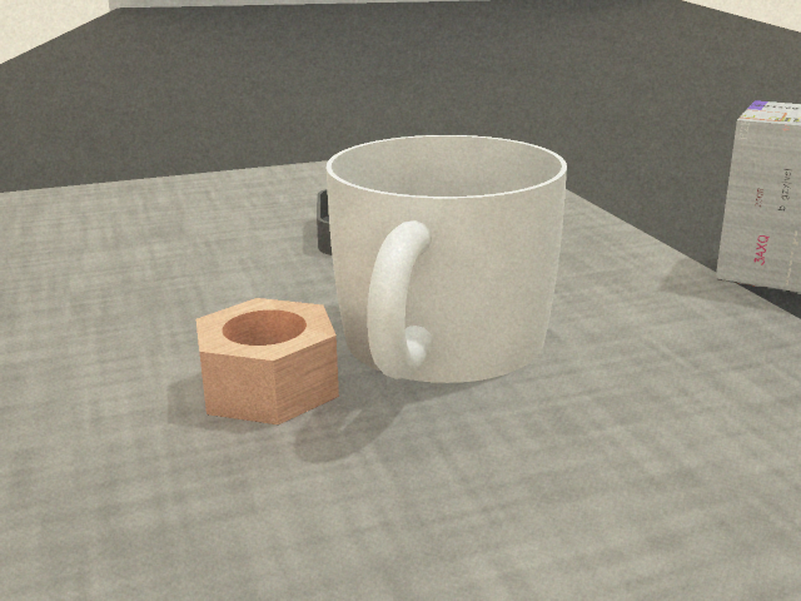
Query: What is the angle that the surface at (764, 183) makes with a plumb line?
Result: 0 deg.
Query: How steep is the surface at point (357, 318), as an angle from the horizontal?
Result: 84 deg.
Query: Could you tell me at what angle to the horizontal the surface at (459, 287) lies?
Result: 87 deg.
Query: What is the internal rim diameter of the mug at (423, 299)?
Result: 7 centimeters.
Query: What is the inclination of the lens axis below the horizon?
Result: 24 deg.
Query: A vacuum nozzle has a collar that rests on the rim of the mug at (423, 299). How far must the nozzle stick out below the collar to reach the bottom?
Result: 6 centimeters.
